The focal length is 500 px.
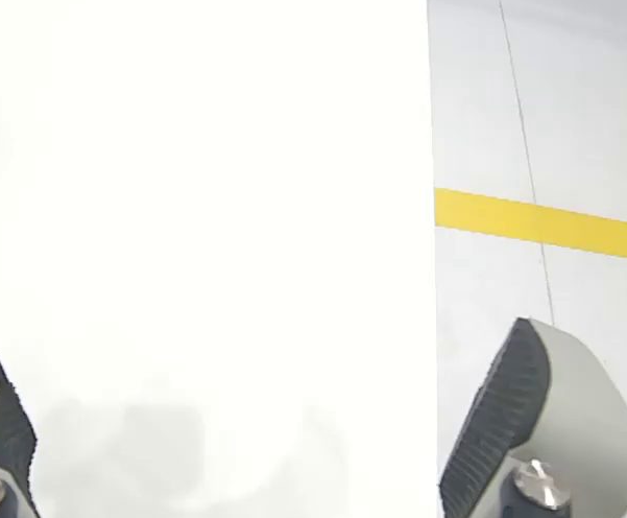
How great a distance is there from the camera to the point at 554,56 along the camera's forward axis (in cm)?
148.3

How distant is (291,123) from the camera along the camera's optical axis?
0.309 metres

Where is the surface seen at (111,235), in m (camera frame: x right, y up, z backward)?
(-0.104, 0.010, -0.252)

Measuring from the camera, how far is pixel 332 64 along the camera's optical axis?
13.37 inches

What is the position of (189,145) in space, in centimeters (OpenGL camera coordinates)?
(-7.2, 6.1, -28.7)

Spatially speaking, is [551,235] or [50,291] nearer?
[50,291]

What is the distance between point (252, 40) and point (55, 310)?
0.214 meters

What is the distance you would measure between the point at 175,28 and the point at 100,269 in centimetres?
17.7

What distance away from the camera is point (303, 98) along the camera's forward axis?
1.051 ft

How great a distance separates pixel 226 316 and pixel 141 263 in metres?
0.051

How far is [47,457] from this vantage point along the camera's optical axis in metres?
0.198

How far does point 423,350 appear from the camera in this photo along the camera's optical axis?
10.05 inches

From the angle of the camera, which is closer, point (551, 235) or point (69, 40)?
point (69, 40)

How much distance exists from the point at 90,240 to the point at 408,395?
0.175 metres

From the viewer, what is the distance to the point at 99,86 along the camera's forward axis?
29.6 cm

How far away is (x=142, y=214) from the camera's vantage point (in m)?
0.261

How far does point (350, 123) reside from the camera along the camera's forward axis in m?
0.318

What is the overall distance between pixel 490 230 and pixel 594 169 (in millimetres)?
374

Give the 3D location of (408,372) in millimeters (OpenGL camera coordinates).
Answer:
(45, -58, -248)

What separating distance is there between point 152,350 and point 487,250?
1.012 m
